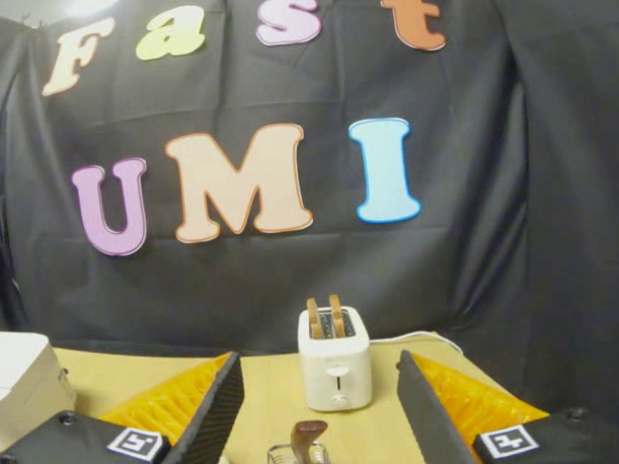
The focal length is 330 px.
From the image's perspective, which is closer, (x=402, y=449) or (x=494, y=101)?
(x=402, y=449)

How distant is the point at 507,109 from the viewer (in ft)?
2.709

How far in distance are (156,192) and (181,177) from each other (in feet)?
0.295

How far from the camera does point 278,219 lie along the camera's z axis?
0.838 metres

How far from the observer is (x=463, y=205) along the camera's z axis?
0.815m

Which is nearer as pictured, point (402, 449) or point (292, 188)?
point (402, 449)

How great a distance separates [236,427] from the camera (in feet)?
1.608

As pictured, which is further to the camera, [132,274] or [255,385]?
[132,274]

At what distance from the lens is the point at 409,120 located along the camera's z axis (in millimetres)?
827

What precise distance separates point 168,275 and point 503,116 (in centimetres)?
113.7

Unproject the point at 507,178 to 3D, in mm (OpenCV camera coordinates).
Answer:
(589, -179, 830)

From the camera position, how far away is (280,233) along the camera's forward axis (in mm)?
842

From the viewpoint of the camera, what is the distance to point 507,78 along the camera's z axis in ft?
2.626

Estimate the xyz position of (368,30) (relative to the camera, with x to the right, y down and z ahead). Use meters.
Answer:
(0.173, -0.697, 0.804)

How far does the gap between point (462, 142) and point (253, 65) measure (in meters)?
0.647

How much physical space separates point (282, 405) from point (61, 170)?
99.4 cm

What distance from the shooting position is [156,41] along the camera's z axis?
775mm

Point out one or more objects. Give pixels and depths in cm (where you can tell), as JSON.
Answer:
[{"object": "toaster", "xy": [334, 357], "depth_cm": 49.9}, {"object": "rice cooker", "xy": [0, 387]}]
